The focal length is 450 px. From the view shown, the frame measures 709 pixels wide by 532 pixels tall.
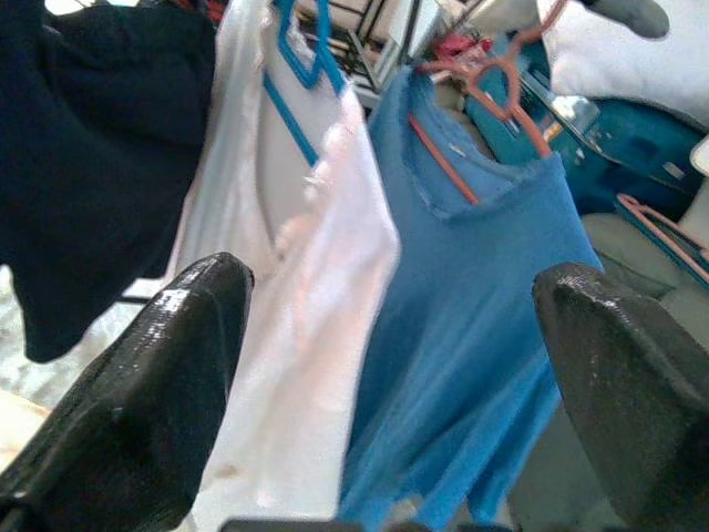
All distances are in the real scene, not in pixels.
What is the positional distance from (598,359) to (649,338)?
0.012 meters

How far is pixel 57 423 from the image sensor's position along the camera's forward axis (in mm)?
57

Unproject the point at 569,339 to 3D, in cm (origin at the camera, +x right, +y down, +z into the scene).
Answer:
(4.3, 1.5, 8.8)

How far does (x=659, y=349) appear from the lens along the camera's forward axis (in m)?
0.066

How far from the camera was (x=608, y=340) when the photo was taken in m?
0.074

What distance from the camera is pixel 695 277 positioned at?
2.152 ft

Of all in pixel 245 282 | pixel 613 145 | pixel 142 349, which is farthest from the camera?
pixel 613 145

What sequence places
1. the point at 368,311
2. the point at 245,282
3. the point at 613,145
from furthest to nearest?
the point at 613,145 → the point at 368,311 → the point at 245,282

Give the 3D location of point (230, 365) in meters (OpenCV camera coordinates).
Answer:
(-0.025, 0.021, 0.091)

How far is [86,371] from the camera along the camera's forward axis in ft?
0.213

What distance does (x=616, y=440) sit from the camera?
76mm

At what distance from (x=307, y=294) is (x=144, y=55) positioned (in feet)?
0.795

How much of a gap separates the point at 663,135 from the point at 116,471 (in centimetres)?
105.4

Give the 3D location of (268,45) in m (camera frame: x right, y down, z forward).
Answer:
(-0.076, -0.192, 0.397)

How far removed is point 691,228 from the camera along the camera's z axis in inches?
34.21

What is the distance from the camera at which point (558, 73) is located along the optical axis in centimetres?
86.2

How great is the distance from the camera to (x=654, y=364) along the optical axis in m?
0.065

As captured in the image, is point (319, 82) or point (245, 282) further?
point (319, 82)

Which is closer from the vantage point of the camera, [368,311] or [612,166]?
[368,311]

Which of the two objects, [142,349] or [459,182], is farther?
[459,182]

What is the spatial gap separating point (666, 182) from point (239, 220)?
876 millimetres

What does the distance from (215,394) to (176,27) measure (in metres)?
0.402
